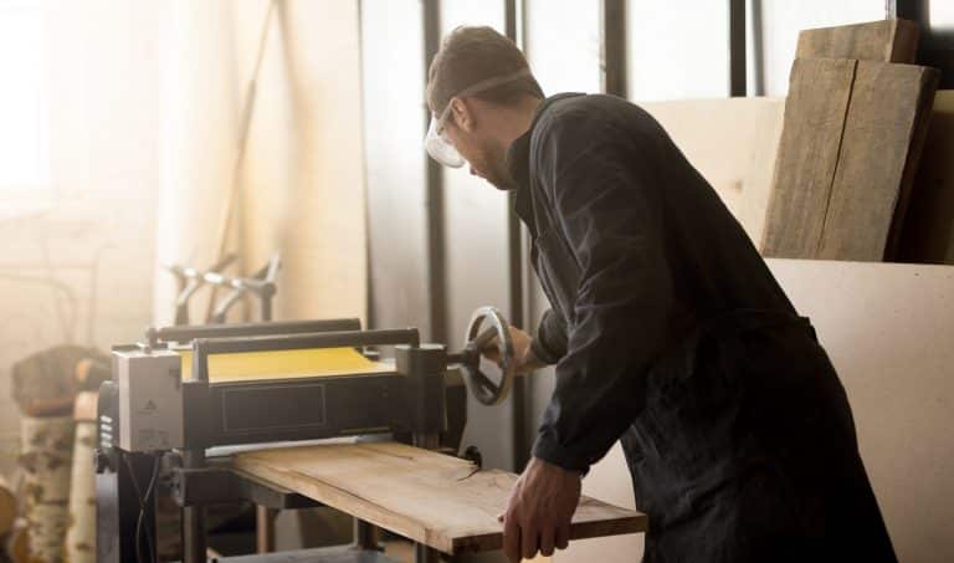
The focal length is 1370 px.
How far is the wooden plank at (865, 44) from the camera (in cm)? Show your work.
Opposite edges: (797, 36), (919, 41)
True span ~ 23.2 cm
Apparent span = sqrt((919 - 797)**2 + (41 - 36)**2) = 122 px
Depth = focal length * true span / apparent span = 1370 * 23.2 / 122 = 260.5 cm
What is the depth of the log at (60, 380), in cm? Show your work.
Opposite edges: (11, 374), (109, 374)
True span ~ 39.0 cm
Apparent span = 109 - 11 = 98 px
Depth = focal length * true span / apparent span = 1370 * 39.0 / 98 = 545.2 cm
